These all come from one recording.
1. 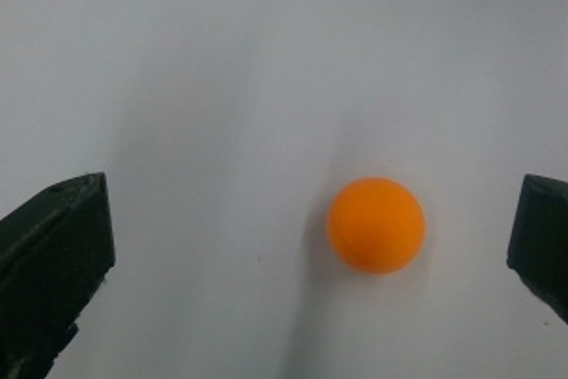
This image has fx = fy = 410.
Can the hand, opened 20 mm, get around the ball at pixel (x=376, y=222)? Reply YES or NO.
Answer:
NO
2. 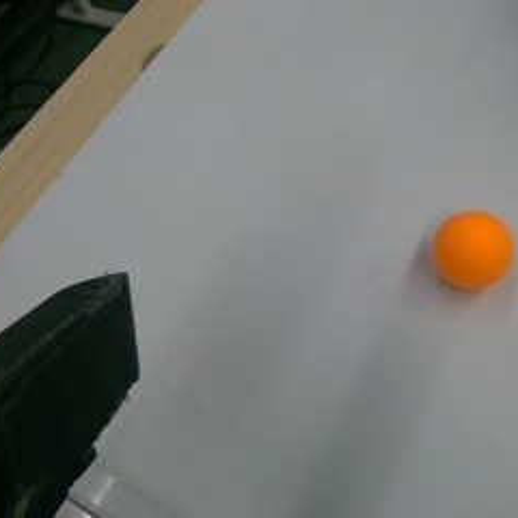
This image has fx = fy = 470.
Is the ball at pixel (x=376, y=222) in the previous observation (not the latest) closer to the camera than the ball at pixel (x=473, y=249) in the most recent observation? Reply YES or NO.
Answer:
YES
